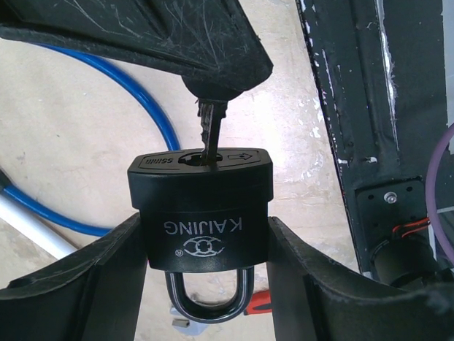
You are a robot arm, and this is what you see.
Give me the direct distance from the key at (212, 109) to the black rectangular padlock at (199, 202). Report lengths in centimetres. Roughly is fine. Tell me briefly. roughly 4 cm
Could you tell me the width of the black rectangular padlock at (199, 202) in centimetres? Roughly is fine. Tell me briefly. Somewhere near 5 cm.
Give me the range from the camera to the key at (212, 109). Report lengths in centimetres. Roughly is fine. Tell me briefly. Somewhere near 12 cm.
